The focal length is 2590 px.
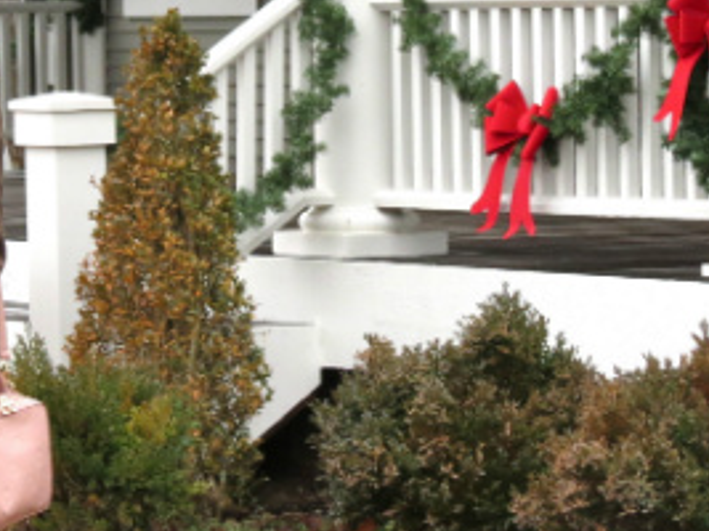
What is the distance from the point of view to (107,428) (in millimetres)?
8267

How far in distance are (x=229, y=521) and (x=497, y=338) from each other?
114cm

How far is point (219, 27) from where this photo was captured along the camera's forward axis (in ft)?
51.8

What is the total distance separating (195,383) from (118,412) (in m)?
0.63

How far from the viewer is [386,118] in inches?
401

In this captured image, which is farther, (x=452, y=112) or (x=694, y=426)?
(x=452, y=112)

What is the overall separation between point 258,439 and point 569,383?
1.47m

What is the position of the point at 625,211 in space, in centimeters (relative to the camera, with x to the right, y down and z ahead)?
(97, -20, 928)

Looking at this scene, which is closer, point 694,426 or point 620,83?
point 694,426

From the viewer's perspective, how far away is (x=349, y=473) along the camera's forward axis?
853 cm

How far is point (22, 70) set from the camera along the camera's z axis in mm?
15597

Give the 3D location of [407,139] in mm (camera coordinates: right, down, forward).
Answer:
(209, -495, 10164)

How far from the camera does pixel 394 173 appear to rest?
1016cm

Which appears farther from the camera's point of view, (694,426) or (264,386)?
(264,386)

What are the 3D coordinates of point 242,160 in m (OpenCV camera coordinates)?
(-0.43, -0.40, 10.00)

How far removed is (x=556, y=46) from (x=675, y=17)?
0.77 meters

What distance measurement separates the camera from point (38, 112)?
9489 millimetres

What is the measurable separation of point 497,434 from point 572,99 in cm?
147

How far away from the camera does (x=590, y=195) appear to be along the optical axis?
9490 millimetres

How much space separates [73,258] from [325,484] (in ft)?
4.07

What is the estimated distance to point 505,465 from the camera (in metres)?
8.39
